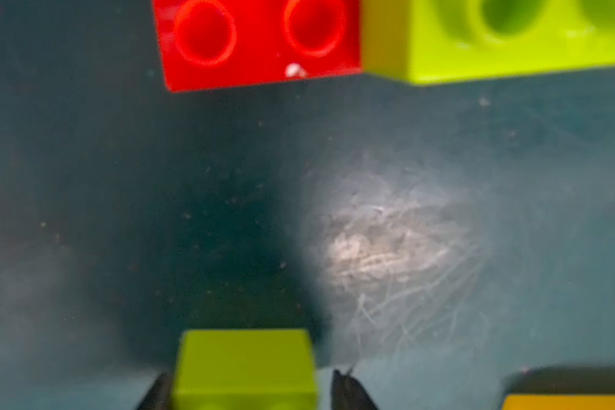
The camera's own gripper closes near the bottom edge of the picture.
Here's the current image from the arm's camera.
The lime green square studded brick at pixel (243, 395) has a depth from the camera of 7.4 centimetres.
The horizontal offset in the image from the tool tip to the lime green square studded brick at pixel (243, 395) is 0.3 centimetres left.
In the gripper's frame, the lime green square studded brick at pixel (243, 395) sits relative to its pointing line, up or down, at 2.0 centimetres up.
